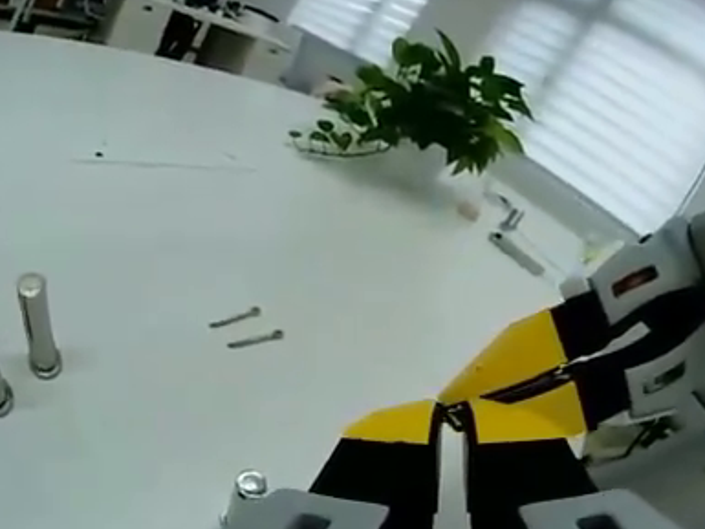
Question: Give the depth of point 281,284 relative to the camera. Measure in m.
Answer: Approx. 0.38 m.

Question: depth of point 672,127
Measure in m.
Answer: Approx. 1.62 m.

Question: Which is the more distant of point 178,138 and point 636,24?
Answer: Point 636,24.

